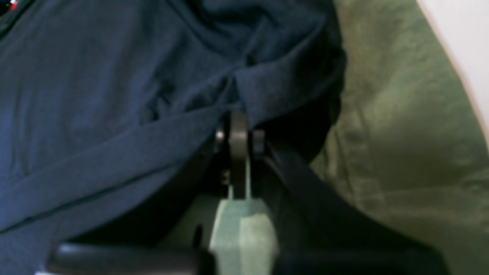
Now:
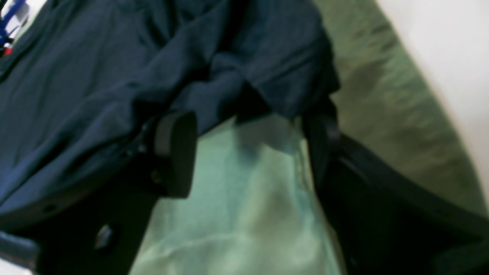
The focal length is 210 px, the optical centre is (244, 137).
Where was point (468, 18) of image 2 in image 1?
out of view
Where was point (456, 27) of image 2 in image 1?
out of view
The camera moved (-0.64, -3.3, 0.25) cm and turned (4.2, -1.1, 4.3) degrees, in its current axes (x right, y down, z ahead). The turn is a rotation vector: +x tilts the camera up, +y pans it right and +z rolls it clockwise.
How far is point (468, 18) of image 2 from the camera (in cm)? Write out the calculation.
Same point in image 1: out of view, so can't triangulate
Estimated depth: about 10.0 cm
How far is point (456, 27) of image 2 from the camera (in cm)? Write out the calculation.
Same point in image 1: out of view, so can't triangulate
Estimated depth: about 10.1 cm
